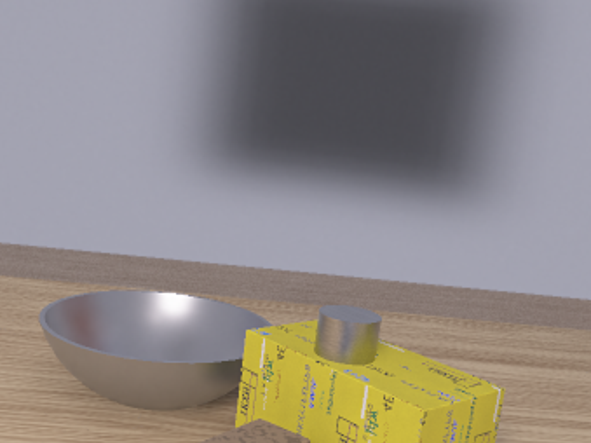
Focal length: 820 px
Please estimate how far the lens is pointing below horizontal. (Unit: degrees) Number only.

9

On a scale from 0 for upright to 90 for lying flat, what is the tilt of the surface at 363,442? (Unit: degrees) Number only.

0

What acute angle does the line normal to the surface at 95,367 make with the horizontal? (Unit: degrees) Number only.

28

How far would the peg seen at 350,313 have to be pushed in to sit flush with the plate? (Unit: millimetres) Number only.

19

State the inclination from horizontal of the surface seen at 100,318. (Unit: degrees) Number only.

58

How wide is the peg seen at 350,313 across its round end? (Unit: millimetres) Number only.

28

